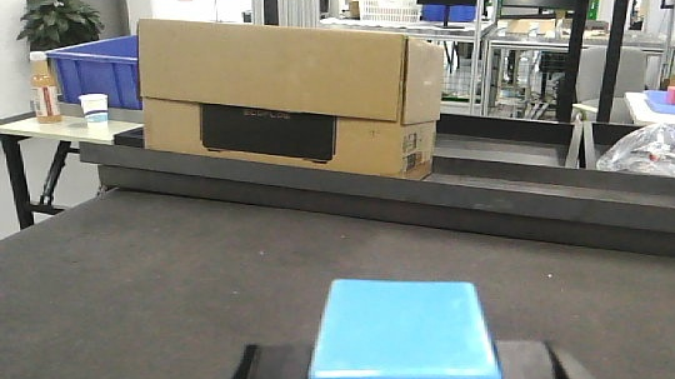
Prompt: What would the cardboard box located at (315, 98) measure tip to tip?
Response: 50.7 centimetres

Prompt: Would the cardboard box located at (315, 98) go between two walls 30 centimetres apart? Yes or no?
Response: yes

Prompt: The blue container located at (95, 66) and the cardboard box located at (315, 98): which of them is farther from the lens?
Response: the blue container

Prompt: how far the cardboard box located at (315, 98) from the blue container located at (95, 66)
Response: 104.6 centimetres

